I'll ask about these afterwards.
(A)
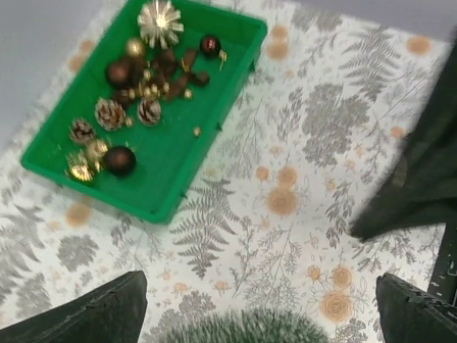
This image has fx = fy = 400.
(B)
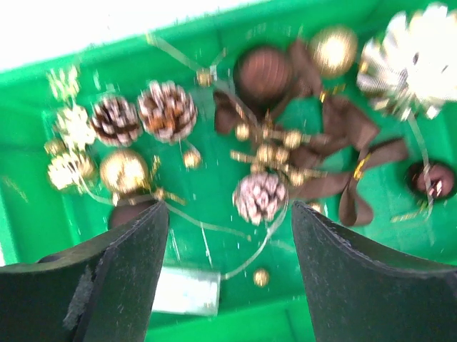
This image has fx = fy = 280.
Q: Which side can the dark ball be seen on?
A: right
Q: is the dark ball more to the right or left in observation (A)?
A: left
